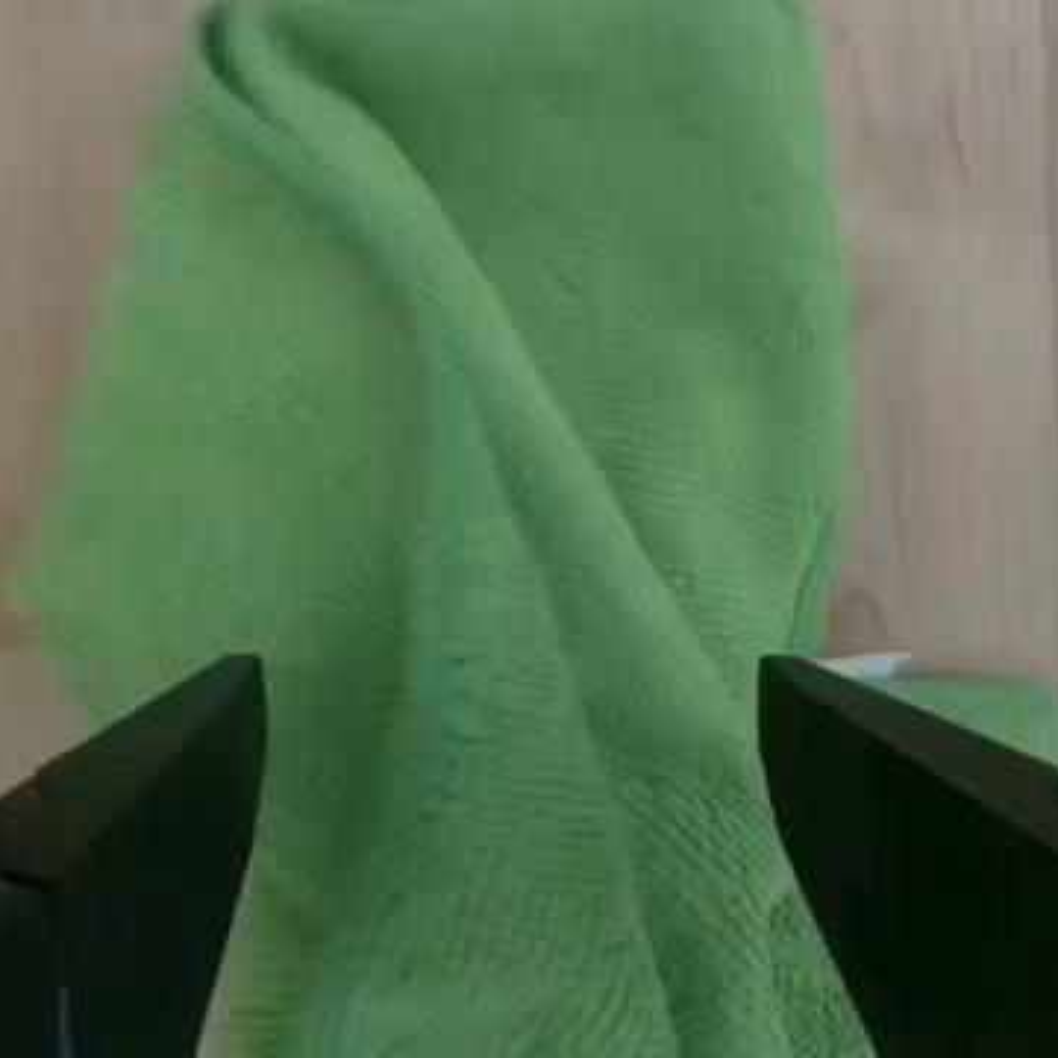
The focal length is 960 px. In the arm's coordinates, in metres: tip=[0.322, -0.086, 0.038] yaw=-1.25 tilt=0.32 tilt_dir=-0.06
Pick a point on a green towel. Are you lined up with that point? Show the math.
Green towel: pixel (477, 501)
Going straight down, the gripper lands at: (465, 641)
Offset right in the picture ≈ 0.003 m
Offset up in the picture ≈ 0.021 m
Picture right, in the arm's axes = (cos(yaw), sin(yaw)) = (cos(-1.25), sin(-1.25)) = (0.315, -0.949)
Picture up, in the arm's axes = (-sin(yaw), cos(yaw)) = (0.949, 0.315)
Move = offset right × picture right + offset up × picture up = 0.003 × (0.315, -0.949) + 0.021 × (0.949, 0.315) = (0.021, 0.004) m
Goal = tip + move = (0.322, -0.086) + (0.021, 0.004) = (0.343, -0.082) m
Distance to move = √(0.021² + 0.004²) = 0.021 m
Lined up (within 0.02 m)? 0.021 ≥ 0.02, so no
